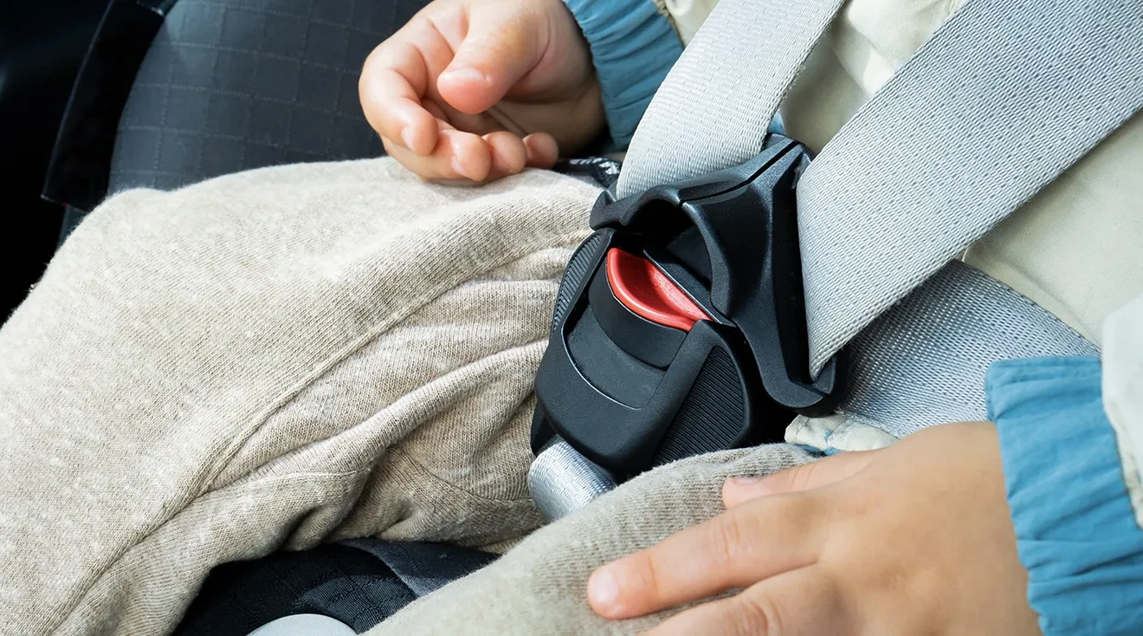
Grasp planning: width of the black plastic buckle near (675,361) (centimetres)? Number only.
7.1
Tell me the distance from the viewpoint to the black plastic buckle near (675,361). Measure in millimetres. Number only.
335
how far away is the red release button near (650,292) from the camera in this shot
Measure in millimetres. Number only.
349
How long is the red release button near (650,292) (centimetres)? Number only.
2.7
